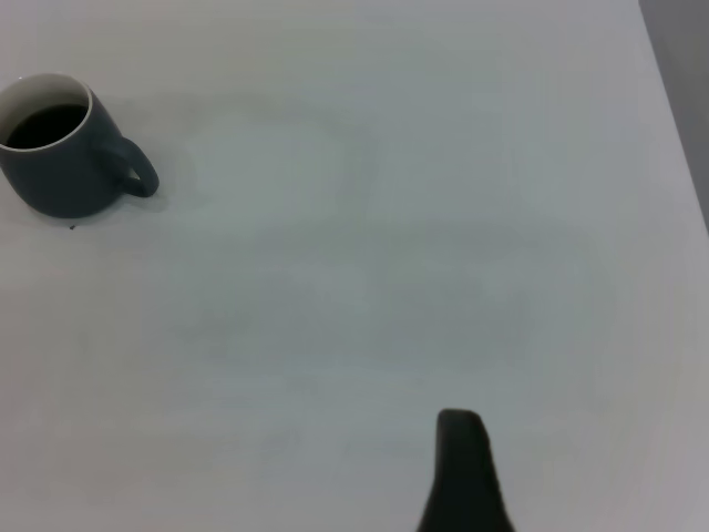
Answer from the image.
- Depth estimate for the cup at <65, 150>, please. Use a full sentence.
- In this image, the depth of the cup at <65, 150> is roughly 20.0 inches.
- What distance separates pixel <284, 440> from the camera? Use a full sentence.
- Relative to the camera, pixel <284, 440> sits at a depth of 18.7 inches.
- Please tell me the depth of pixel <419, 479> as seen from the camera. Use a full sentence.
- The camera is separated from pixel <419, 479> by 18.1 inches.
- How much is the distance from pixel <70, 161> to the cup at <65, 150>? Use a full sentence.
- The distance of pixel <70, 161> from the cup at <65, 150> is about 0.4 inches.
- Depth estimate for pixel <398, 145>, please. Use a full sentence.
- The camera sees pixel <398, 145> at a depth of 23.8 inches.
